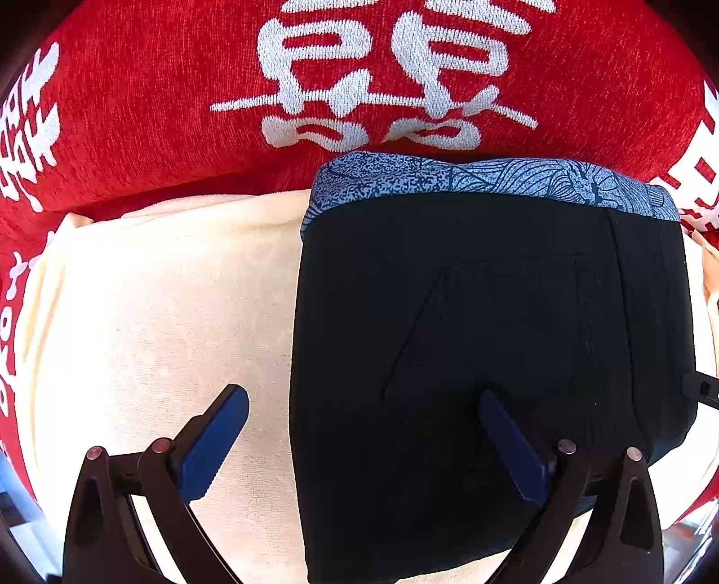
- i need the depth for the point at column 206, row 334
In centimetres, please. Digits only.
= 18.1
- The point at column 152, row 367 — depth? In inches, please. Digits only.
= 6.8
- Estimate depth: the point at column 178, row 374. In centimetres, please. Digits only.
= 17.4
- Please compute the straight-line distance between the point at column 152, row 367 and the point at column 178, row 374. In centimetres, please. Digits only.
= 3.0
